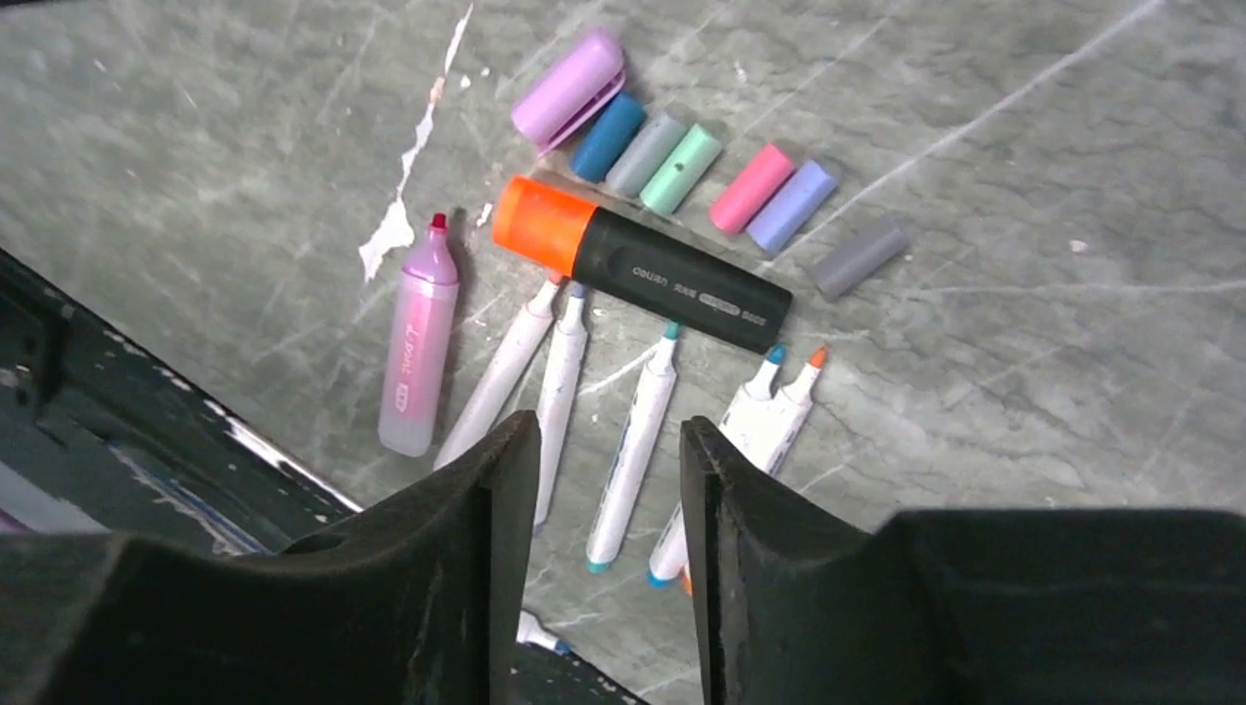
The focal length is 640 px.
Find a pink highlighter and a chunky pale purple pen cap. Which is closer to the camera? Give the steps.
Pink highlighter: pixel (429, 272), depth ≈ 24.0 cm
Chunky pale purple pen cap: pixel (578, 87), depth ≈ 19.9 cm
Compare the depths: 19.9 < 24.0
Closer to the camera: chunky pale purple pen cap
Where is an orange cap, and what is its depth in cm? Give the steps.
Pixel: (542, 216)
Opposite edges: (498, 207), (581, 240)
Size in the image = √((581 - 498)² + (240 - 207)²) = 89 px
True size ≈ 3.2 cm
Distance from the camera = focal length × true size / size in the image = 640 × 3.2 / 89 = 23.0 cm
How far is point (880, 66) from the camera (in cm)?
19.3
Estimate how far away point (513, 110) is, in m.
0.227
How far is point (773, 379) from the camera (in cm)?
23.0
